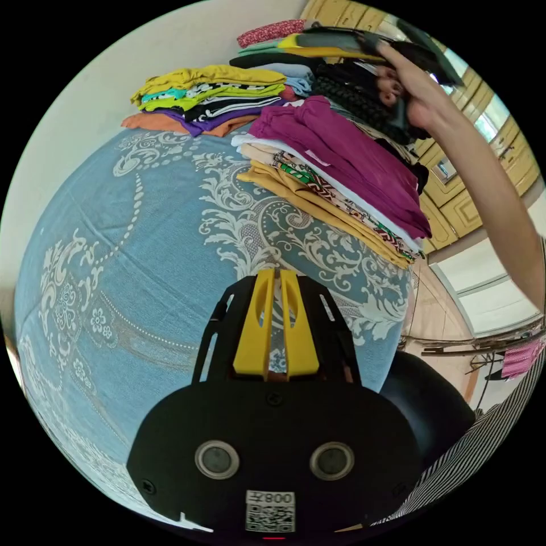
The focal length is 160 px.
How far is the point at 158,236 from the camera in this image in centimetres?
21.6

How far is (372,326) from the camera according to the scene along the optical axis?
0.758 feet

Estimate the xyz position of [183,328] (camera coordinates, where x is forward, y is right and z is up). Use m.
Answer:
(0.186, -0.123, -0.067)

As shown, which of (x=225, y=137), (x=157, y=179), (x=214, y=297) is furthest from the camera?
(x=225, y=137)

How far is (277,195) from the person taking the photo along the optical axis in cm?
27.9

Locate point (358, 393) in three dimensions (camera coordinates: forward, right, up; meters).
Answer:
(0.047, 0.031, -0.044)

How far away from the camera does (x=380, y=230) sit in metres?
0.251

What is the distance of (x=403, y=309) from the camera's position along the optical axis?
25.3cm

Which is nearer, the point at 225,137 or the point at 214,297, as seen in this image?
the point at 214,297

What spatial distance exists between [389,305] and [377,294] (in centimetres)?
3.5

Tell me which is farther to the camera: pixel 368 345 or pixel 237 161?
pixel 237 161

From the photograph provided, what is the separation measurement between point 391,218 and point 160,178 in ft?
1.523

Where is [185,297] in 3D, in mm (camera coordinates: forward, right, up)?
(199, -124, -27)

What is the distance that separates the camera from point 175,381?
0.506ft

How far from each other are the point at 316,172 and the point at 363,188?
0.086 meters

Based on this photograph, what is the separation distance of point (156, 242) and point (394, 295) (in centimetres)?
43.4

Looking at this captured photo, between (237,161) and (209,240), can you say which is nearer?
(209,240)

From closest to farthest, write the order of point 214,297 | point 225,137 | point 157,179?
point 214,297 → point 157,179 → point 225,137

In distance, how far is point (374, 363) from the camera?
21.3 centimetres

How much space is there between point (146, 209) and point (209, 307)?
0.228 m

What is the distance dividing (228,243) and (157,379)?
220mm

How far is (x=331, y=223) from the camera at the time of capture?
271 mm

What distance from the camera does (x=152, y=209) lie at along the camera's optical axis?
8.97 inches
